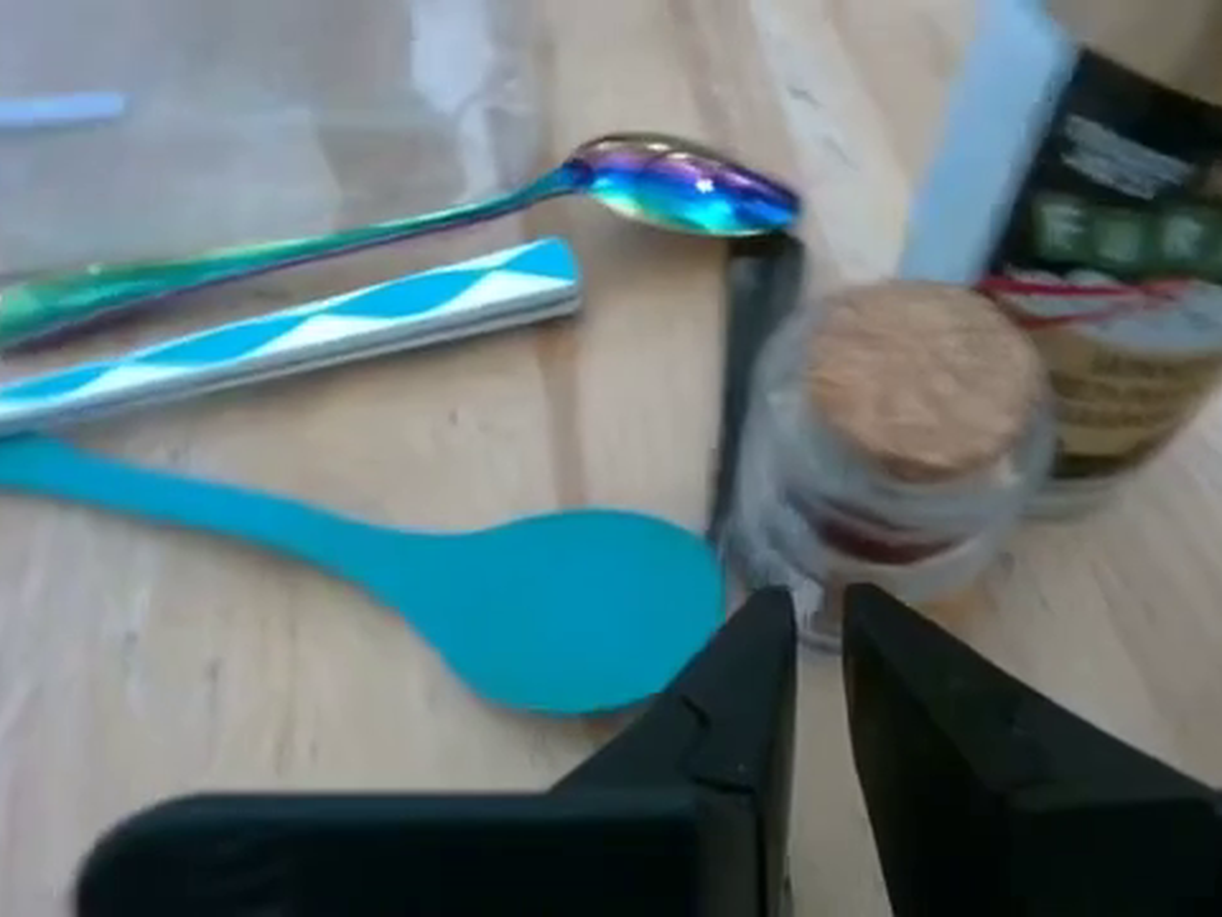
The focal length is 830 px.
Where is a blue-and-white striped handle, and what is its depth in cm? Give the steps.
Pixel: (296, 317)
Endpoints: (237, 321), (251, 383)
Apparent span = sqrt((251 - 237)**2 + (383 - 321)**2) = 64 px
Physical span ~ 1.2 cm
Distance from the camera = focal length * physical span / apparent span = 830 * 1.2 / 64 = 15.6 cm
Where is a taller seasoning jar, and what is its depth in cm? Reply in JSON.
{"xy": [1185, 284], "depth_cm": 9.9}
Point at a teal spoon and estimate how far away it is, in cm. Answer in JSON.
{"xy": [525, 599], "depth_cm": 13.5}
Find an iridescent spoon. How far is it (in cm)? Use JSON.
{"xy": [678, 184], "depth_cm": 18.0}
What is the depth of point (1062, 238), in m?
0.098
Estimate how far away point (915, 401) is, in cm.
9.7
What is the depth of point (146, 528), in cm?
14.6
